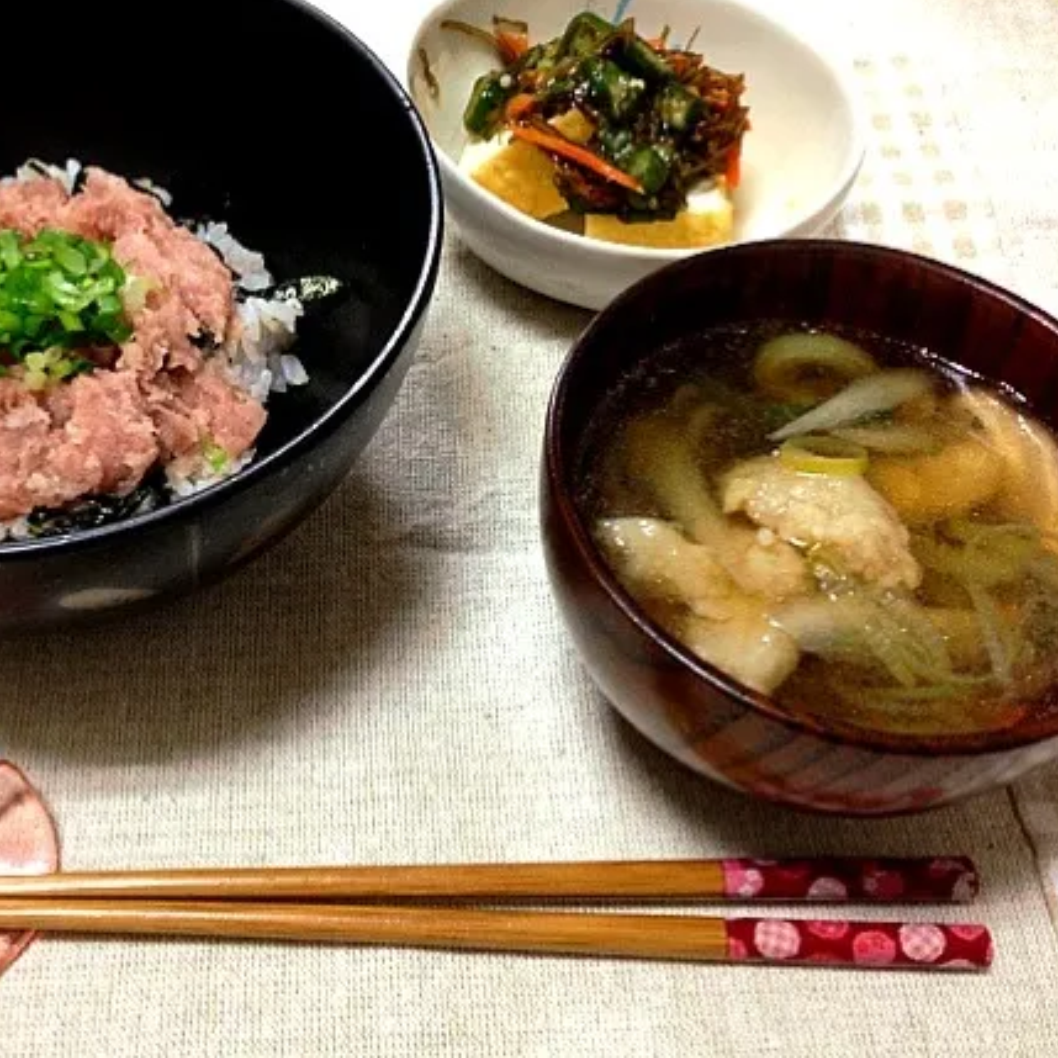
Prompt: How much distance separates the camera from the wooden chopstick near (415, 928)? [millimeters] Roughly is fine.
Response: ~318 millimeters

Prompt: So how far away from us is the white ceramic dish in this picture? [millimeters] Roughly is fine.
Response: ~447 millimeters

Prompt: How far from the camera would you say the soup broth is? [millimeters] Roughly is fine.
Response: ~331 millimeters

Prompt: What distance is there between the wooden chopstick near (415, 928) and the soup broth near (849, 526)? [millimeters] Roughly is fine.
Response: ~104 millimeters

